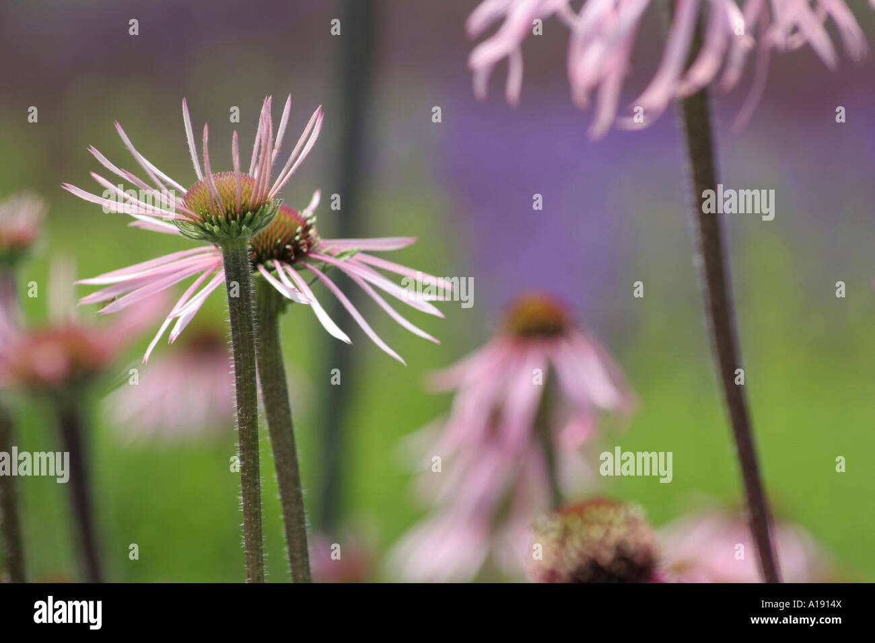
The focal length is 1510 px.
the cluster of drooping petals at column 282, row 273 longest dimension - 91 millimeters
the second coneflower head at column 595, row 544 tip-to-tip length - 39 millimeters
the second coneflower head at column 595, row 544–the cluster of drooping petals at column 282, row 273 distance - 160 millimeters
